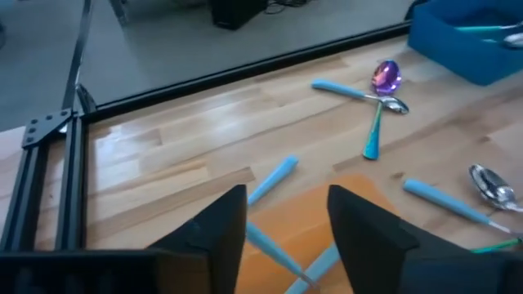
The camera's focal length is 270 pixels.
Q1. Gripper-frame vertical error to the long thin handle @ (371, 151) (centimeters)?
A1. The up/down move of the end effector in its own frame that lines it up with the long thin handle @ (371, 151) is 6.7 centimeters down.

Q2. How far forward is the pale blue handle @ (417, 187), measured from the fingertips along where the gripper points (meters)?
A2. 0.177 meters ahead.

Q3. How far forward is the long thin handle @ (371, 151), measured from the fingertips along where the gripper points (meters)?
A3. 0.232 meters ahead.

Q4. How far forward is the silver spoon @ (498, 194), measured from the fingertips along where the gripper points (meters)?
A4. 0.159 meters ahead.

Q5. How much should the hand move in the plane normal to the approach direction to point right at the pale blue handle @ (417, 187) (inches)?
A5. To center the pale blue handle @ (417, 187) on the tool axis, the gripper moves 6.6 inches to the right and 3.6 inches down.

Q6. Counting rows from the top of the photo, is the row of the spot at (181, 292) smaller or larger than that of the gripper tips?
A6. The row number is larger for the spot at (181, 292).

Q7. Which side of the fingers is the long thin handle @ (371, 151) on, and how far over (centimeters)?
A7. 13.1 centimeters to the right, more or less.

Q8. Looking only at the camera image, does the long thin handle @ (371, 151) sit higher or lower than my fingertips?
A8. The long thin handle @ (371, 151) is higher in the camera image.

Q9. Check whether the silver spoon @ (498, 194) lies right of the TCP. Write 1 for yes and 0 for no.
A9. 1

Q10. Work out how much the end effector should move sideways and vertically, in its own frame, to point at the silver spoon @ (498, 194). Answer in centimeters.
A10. The sideways and vertical offset from the gripper's axis to the silver spoon @ (498, 194) is 24.9 centimeters to the right and 9.0 centimeters down.

